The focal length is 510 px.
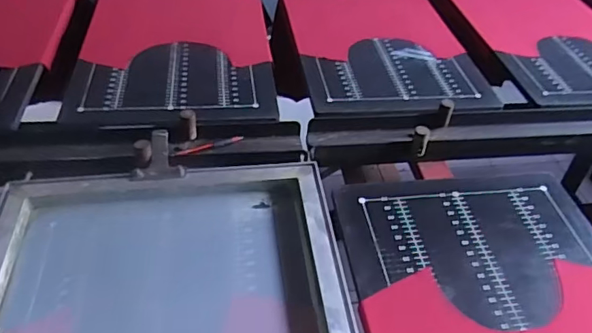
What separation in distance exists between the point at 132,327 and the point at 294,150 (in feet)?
1.202

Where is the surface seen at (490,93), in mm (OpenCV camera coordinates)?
(399, -149, 1027)

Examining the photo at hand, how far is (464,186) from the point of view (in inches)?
32.63

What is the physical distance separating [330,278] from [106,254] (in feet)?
1.015

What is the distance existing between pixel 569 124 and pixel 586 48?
0.347m

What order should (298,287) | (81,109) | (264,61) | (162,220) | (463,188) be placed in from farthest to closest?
(264,61) > (81,109) > (463,188) > (162,220) > (298,287)

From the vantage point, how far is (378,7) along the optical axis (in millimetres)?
1282

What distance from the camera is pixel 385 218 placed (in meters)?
0.776

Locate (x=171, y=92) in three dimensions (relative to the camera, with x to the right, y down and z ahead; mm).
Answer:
(-239, -142, 983)

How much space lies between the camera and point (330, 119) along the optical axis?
3.123ft

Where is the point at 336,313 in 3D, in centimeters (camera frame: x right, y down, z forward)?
(4.9, 17.9, 61.5)

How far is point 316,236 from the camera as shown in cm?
69.8

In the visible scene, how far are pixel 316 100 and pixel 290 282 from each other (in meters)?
0.431

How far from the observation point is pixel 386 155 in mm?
888

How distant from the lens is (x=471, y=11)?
4.296 ft

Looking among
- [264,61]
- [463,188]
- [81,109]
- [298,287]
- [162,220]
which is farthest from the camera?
[264,61]

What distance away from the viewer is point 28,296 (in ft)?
2.129

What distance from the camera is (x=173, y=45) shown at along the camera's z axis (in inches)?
43.96

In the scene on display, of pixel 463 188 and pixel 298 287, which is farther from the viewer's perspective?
pixel 463 188

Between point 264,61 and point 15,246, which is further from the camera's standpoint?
point 264,61

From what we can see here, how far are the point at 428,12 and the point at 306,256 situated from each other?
0.815 m

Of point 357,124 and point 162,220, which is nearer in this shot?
point 162,220

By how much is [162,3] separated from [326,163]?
0.633m
